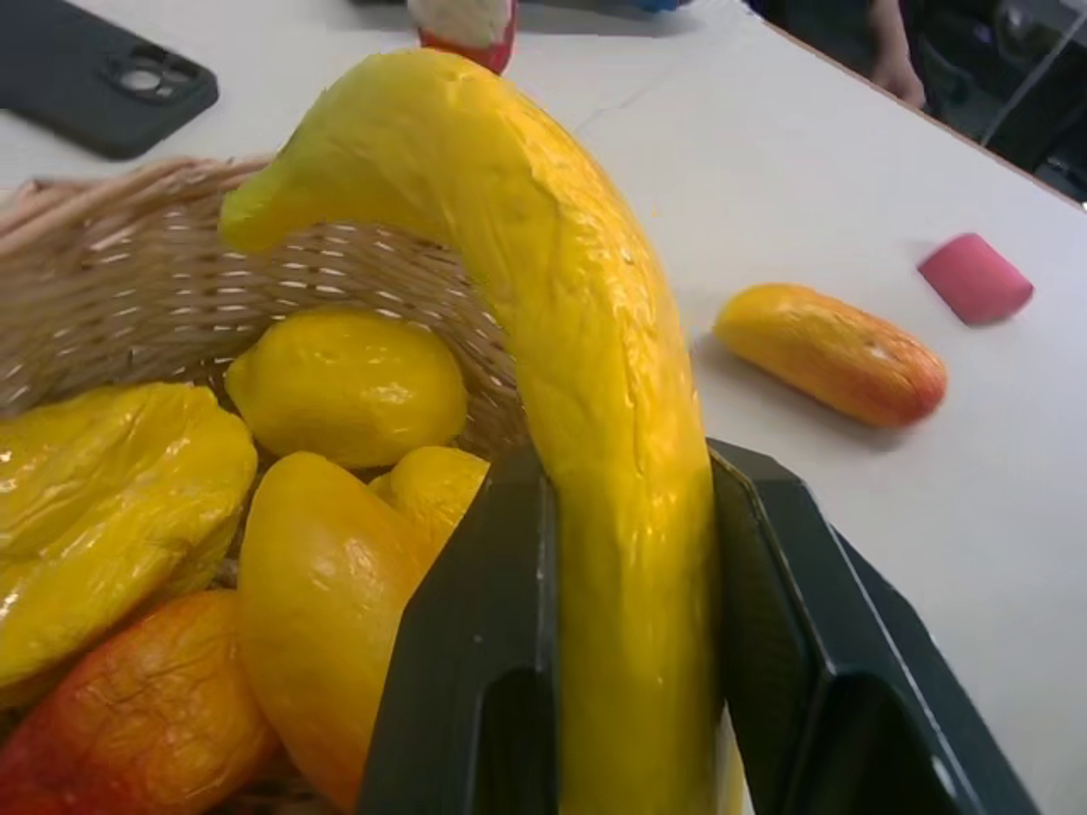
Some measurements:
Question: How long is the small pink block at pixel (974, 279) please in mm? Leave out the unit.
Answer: 62

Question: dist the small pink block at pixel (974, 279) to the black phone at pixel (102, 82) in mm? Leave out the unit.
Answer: 529

